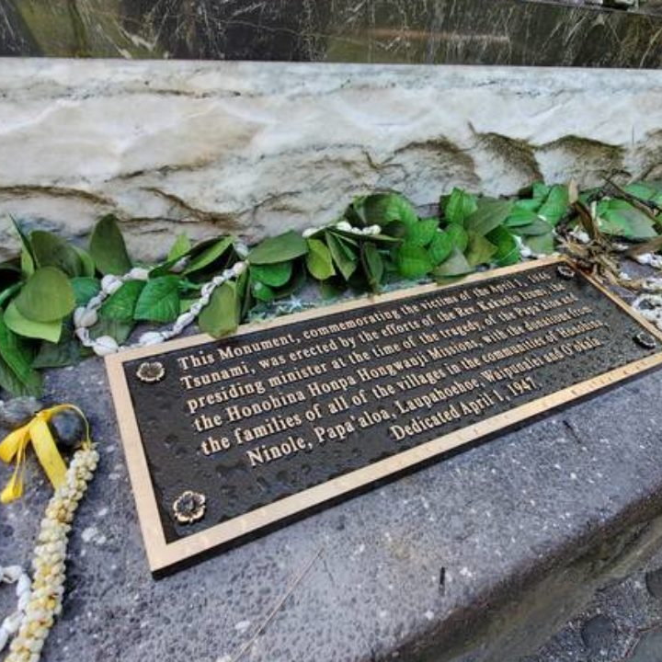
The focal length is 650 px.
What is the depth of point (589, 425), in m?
0.688
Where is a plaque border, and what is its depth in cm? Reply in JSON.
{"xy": [354, 477], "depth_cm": 57.8}
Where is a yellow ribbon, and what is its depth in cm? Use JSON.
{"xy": [41, 448], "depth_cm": 53.7}
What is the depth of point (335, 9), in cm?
69.0
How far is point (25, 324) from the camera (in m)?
0.621
